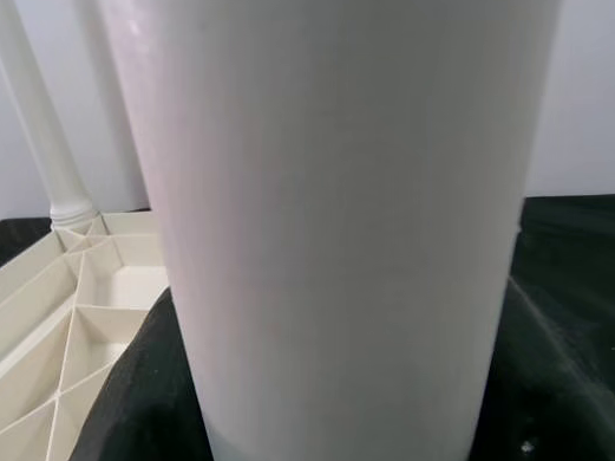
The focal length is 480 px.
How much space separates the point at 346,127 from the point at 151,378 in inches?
1.59

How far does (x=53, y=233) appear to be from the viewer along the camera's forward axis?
479 mm

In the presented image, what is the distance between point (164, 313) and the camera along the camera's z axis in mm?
72

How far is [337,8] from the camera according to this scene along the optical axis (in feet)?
0.127

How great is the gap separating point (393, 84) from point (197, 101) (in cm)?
1.8

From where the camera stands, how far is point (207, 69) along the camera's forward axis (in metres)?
0.042

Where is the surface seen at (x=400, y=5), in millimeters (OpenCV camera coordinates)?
(8, -19, 39)

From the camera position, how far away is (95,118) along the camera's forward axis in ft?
1.757

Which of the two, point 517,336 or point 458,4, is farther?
point 517,336

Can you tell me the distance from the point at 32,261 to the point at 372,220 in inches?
19.82

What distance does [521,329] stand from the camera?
0.214ft

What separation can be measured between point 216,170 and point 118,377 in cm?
3.4

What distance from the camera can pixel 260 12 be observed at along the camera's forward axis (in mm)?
39

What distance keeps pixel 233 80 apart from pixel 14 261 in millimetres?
501

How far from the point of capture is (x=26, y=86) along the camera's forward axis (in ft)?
1.440

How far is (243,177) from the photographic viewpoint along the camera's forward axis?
0.046 m

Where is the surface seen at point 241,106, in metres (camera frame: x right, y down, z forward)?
(-0.006, -0.011, 0.043)

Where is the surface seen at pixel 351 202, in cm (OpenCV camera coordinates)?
(0.4, -0.3, 4.7)
